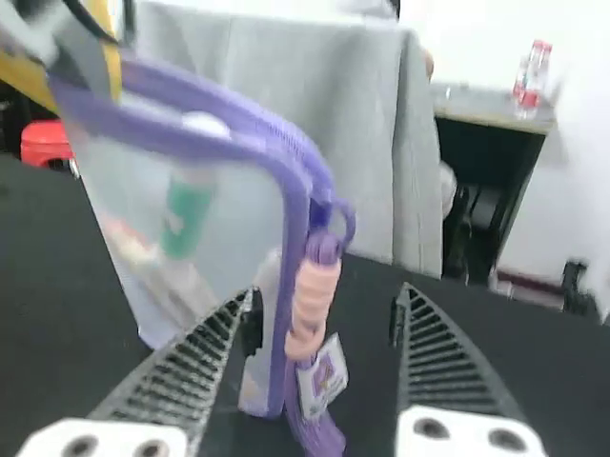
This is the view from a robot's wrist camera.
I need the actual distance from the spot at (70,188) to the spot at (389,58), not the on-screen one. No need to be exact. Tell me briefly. Estimated: 418 mm.
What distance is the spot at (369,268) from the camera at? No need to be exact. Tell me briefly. Looks like 398 mm.
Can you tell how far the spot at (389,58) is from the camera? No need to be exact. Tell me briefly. Roughly 560 mm from the viewpoint.
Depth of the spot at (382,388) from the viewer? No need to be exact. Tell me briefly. Approximately 284 mm.
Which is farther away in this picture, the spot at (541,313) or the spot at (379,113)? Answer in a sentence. The spot at (379,113) is deeper.
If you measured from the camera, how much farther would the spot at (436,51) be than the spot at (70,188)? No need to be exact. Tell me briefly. 1298 mm farther.
